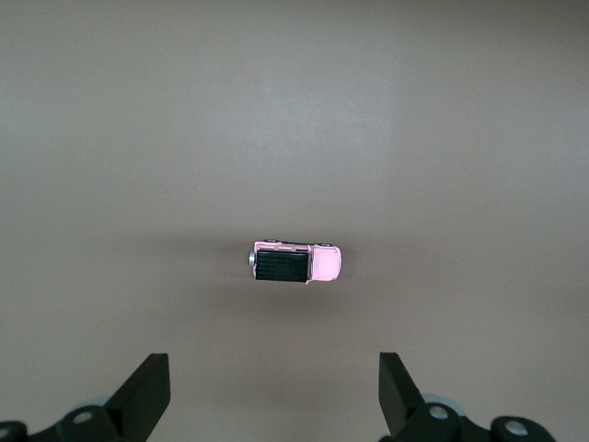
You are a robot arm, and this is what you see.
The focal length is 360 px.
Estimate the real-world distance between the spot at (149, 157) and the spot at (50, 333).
Around 31.1 centimeters
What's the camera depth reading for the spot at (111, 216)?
Around 51.6 centimeters
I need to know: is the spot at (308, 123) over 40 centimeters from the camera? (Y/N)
Y
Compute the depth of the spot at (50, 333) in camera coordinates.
Around 53.7 centimeters
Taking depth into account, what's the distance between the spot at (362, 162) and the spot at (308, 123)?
Around 9.5 centimeters
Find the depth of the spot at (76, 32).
Around 47.8 centimeters
